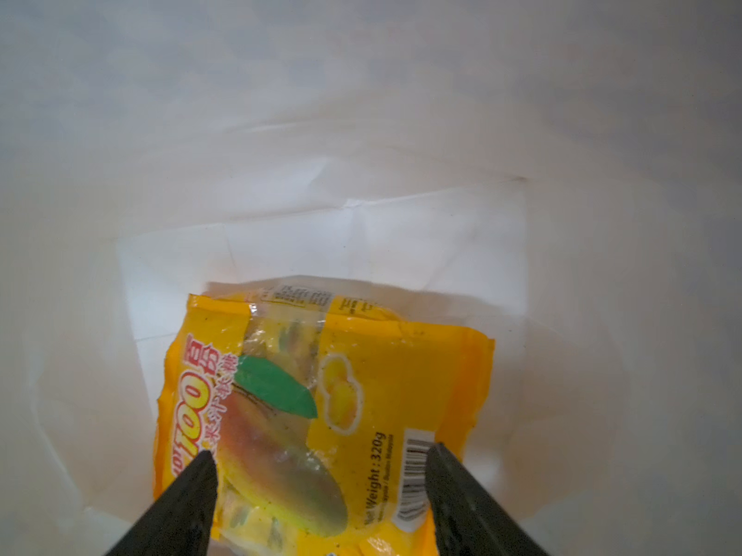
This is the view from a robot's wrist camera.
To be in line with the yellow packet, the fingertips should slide 0.1 in left.
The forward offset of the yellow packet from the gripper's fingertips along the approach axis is 1.5 in.
